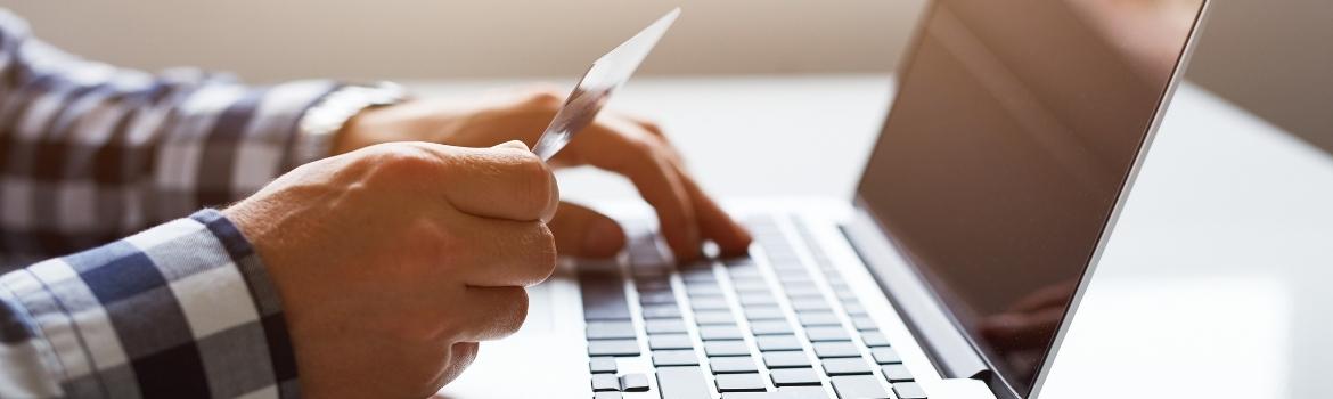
### What's the distance from my viewpoint to the credit card @ 600,87? Answer in a sentence.
It's 29.3 in away.

